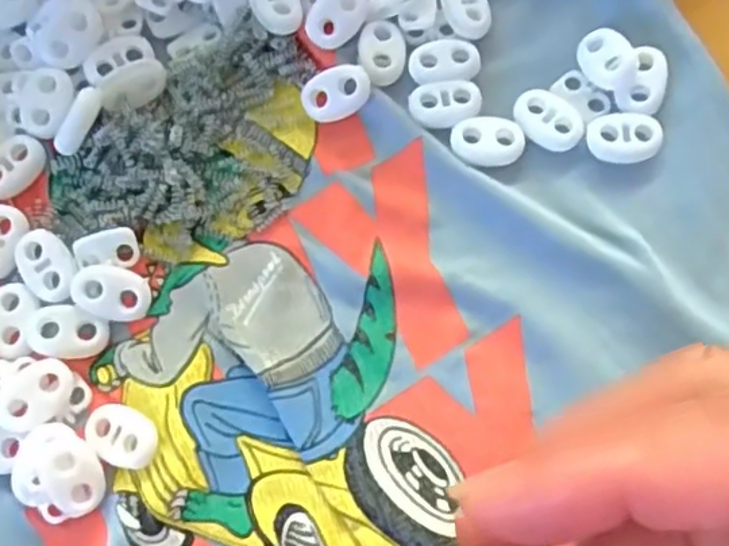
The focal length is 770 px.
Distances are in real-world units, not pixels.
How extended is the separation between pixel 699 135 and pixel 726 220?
2.7 centimetres

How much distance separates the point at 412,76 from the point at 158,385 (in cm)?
12.2

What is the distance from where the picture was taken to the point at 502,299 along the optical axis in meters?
0.224

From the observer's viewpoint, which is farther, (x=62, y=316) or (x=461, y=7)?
(x=461, y=7)

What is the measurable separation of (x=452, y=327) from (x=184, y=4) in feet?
0.451

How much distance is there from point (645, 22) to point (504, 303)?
0.333 ft

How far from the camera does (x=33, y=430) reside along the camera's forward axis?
0.693ft

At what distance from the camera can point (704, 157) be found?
9.20 inches

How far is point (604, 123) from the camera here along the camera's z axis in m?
0.234

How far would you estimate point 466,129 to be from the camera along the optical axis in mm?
235

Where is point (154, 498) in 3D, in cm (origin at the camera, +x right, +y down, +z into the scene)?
(-5.7, 6.1, 20.9)

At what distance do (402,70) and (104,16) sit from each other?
0.096 metres

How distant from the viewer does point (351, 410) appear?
0.219m

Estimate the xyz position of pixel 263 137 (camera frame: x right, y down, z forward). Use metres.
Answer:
(-0.032, -0.043, 0.242)

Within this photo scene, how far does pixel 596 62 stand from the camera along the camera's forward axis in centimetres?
23.7

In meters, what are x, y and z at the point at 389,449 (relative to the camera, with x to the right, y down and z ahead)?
(0.007, 0.049, 0.214)

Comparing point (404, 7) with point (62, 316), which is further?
point (404, 7)

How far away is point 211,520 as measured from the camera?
21.0cm

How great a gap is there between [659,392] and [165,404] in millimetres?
141

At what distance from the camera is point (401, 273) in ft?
0.744

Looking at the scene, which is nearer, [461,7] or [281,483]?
[281,483]
